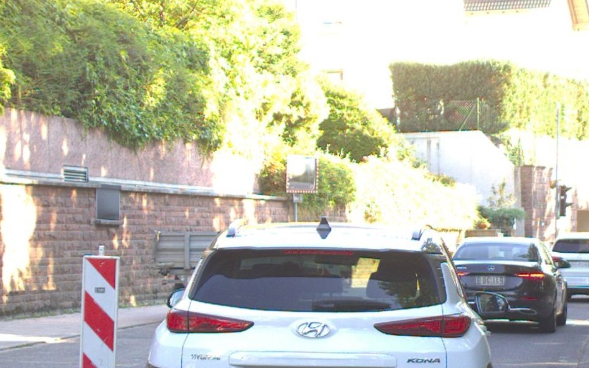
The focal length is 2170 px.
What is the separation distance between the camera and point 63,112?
1572 inches

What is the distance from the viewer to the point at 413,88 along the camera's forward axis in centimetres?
7880

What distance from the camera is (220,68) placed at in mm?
51113

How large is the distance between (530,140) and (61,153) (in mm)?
39534

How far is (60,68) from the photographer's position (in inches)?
1561

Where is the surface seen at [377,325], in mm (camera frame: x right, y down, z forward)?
(388, 661, 10178)

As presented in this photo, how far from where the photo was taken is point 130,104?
43419mm

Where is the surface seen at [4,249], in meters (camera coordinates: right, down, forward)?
(-4.65, 1.05, 34.89)

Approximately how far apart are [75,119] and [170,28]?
7.67 meters

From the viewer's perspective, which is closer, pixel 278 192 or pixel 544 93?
pixel 278 192

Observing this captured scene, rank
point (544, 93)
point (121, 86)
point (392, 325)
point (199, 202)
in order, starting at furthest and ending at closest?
point (544, 93), point (199, 202), point (121, 86), point (392, 325)

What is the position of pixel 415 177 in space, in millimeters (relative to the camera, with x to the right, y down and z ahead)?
(3641, -217, 65312)

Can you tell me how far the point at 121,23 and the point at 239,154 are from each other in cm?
779

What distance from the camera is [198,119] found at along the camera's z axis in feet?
158

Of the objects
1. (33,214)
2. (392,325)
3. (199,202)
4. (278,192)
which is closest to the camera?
(392,325)

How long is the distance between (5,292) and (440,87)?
147 ft

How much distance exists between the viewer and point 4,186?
115ft

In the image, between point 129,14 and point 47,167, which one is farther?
point 129,14

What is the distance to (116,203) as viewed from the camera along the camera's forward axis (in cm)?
4099

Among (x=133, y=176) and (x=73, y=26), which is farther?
(x=133, y=176)

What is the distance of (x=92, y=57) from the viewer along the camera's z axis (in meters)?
41.4

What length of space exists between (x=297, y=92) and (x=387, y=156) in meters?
6.00

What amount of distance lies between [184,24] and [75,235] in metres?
15.5
